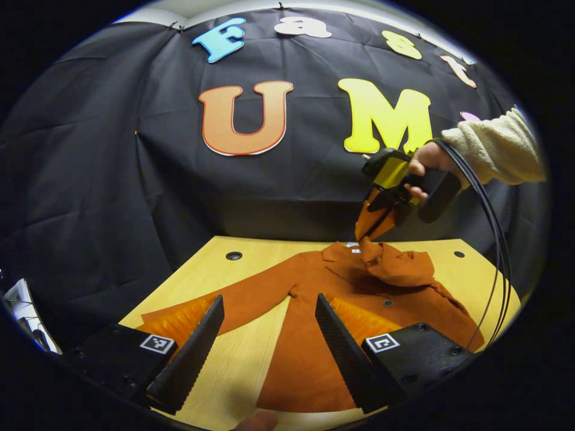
Prompt: Check whether pixel (363, 221) lies at a greater depth than pixel (288, 161). Write 1 for yes and 0 for no.
Response: 0

Prompt: Ranking pixel (267, 275) and the orange jacket at pixel (303, 341) by distance from the camera, which comes out farther?
Response: pixel (267, 275)

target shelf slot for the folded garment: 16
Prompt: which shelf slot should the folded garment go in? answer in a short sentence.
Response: the folded garment should go in shelf slot 16.

Prompt: What's the camera depth reading for the wooden table at pixel (244, 263) (mm)?
Response: 532mm

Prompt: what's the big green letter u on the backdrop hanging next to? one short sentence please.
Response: the big u is actually orange, not green, and it hangs next to a yellow m.

Prompt: Tell me the distance from the viewpoint to pixel (269, 149). Measure in mm.
Response: 545mm

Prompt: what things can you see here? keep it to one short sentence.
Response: there's a rust-orange garment on a wooden table, a black backdrop with colorful letters, gripper jaws, and a hand holding a device with cables.

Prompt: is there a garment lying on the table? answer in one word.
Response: yes

